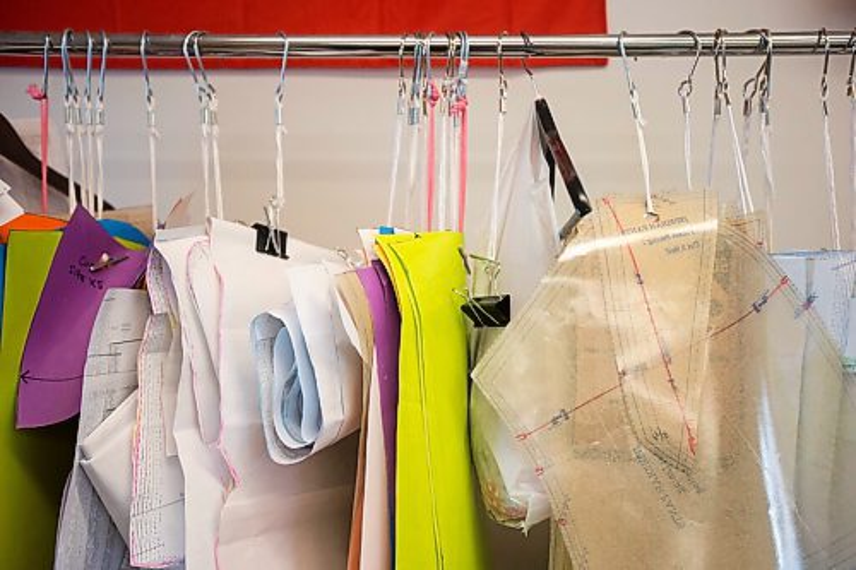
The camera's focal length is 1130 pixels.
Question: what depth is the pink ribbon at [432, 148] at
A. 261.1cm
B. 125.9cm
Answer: B.

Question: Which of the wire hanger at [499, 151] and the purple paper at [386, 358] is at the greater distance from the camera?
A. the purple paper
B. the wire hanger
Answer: B.

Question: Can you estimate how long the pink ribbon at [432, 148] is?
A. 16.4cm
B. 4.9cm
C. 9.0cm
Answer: A.

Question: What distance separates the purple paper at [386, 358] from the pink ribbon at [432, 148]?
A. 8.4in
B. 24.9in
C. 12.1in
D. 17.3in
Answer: C.

